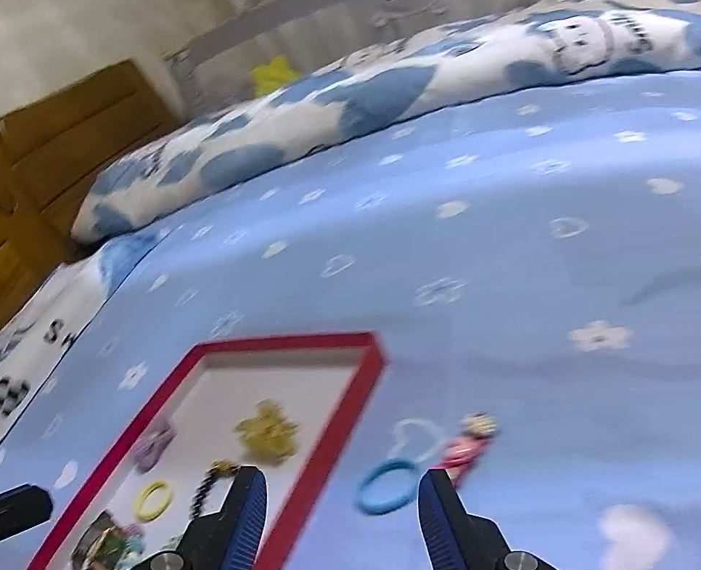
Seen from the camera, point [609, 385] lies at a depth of 23.5 centimetres.
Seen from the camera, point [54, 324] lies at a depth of 69.7 centimetres.
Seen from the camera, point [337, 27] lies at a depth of 141.4 centimetres.
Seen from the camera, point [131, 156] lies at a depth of 123.2 centimetres.
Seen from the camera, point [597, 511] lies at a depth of 17.5 centimetres.
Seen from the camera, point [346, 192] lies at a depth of 66.8 centimetres.
